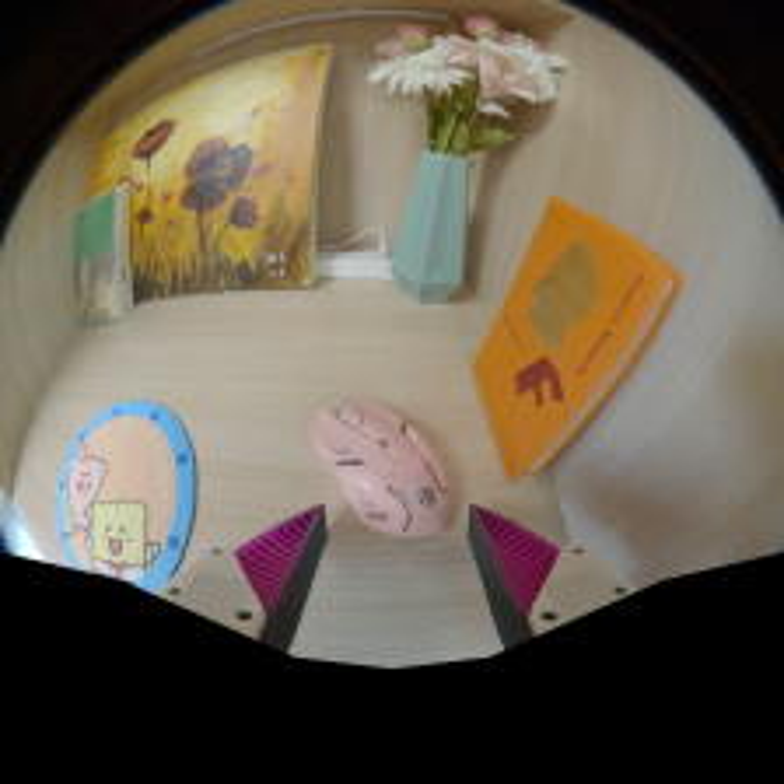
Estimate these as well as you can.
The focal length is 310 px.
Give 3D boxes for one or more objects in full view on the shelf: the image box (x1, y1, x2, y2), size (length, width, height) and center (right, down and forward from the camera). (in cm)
- pink computer mouse: [312, 399, 452, 539], [11.4, 6.0, 4.0], [-0.8, 5.3, 20.5] cm

